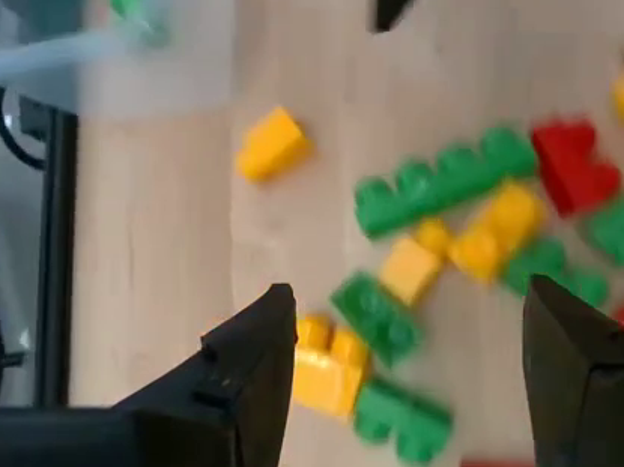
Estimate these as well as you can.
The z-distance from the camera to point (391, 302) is 32.5 cm.
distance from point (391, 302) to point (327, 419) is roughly 10.8 cm
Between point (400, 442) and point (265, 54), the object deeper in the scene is point (265, 54).
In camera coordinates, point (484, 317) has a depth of 33.9 cm.
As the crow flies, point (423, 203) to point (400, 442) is 16.0 cm.
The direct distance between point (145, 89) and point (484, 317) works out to 30.6 cm.
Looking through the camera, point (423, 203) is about 33.4 cm away.
